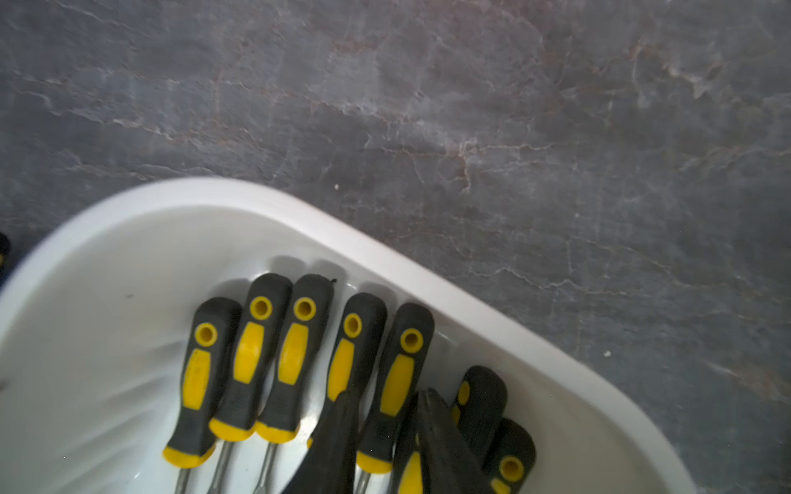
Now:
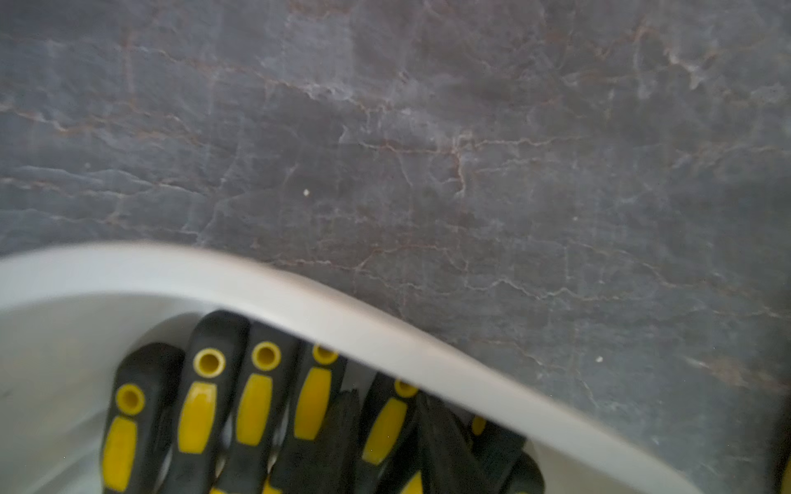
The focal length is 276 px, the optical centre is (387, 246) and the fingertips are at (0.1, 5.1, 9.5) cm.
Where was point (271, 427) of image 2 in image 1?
[305, 371]
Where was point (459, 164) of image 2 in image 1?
[465, 166]
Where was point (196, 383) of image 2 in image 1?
[250, 323]
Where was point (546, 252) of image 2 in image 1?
[547, 245]
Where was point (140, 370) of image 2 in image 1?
[213, 312]
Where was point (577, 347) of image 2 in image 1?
[583, 338]
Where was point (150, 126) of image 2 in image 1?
[227, 136]
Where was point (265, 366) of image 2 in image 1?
[303, 317]
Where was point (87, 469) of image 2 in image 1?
[163, 389]
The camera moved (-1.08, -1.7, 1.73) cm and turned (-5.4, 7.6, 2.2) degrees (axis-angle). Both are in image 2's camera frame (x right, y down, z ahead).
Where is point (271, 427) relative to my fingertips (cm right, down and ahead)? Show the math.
Same point in image 1: (305, 371)
Lens distortion: small
Corrected for the turn = (305, 371) rotated by (5.4, -7.6, -2.2) degrees = (272, 350)
Parallax in y = 350 − 427 = -77 px
Pixels from centre = 350 − 246 = 104 px
Depth = (focal length × move down − pixels from centre × move ahead) ÷ parallax = (276 × (-1.7) − 104 × 1.73) ÷ (-77) = (-469.2 − 179.92) ÷ (-77) = -649.12 ÷ (-77) = 8.4 cm
Right of the camera ≈ -3.6 cm
Down from the camera ≈ 5.2 cm
Offset = (right, down, depth) − fingertips = (-3.6, 5.2, 8.4) − (0.1, 5.1, 9.5) = (-3.7, 0.1, -1.1) cm
Would the fingertips close on that exact spot? maybe
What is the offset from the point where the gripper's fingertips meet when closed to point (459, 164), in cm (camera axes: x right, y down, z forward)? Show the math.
Same point in image 1: (465, 166)
Lens distortion: small
Corrected for the turn = (465, 166) rotated by (5.4, -7.6, -2.2) degrees = (425, 137)
Parallax in x = 425 − 459 = -34 px
Pixels from centre = 425 − 387 = 38 px
Depth = (focal length × move right − pixels from centre × move ahead) ÷ parallax = (276 × (-1.08) − 38 × 1.73) ÷ (-34) = (-298.08 − 65.74) ÷ (-34) = -363.82 ÷ (-34) = 10.7 cm
Right of the camera ≈ 2.8 cm
Down from the camera ≈ -2.9 cm
Offset = (right, down, depth) − fingertips = (2.8, -2.9, 10.7) − (0.1, 5.1, 9.5) = (2.7, -8.0, 1.2) cm
Would the fingertips close on that exact spot? no
